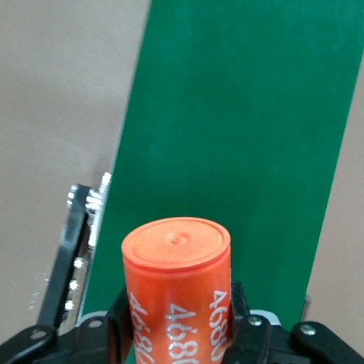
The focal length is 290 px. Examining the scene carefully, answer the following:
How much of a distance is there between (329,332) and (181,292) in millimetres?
56

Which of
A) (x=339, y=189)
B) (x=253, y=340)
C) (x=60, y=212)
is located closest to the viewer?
(x=253, y=340)

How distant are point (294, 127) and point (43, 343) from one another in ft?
0.598

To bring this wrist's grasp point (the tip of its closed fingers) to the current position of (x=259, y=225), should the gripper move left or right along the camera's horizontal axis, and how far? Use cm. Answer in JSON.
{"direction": "right", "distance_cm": 5.2}

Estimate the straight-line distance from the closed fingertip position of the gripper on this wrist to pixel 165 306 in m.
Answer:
0.054

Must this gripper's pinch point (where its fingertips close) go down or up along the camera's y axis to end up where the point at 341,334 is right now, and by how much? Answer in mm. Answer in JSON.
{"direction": "down", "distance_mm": 91}

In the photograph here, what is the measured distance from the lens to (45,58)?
246 mm

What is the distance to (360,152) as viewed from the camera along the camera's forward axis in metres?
0.279

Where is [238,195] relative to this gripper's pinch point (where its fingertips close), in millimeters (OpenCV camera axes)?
(37, -55, 32)

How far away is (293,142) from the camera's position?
198 millimetres

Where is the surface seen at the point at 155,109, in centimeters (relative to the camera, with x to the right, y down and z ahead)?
(-1.7, -4.6, 18.8)

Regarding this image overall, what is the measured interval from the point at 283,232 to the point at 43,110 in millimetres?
211

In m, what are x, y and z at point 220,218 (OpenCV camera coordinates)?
(0.026, 0.024, 0.195)

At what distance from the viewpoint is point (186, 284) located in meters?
0.110

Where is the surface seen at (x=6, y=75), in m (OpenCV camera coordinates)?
(-0.140, -0.085, 0.244)

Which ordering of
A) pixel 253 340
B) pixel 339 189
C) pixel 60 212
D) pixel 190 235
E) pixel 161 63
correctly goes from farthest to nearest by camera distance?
pixel 339 189, pixel 60 212, pixel 161 63, pixel 190 235, pixel 253 340

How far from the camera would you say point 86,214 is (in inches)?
8.40

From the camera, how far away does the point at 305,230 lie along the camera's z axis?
0.657 feet

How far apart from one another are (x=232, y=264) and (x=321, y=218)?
0.071m

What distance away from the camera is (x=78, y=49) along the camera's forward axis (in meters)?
0.248

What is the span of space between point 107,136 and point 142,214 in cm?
9.4

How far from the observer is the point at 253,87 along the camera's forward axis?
0.194 metres

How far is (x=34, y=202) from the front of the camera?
9.82 inches

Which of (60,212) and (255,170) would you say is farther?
(60,212)

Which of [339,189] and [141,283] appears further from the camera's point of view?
[339,189]

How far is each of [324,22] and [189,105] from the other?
11.3cm
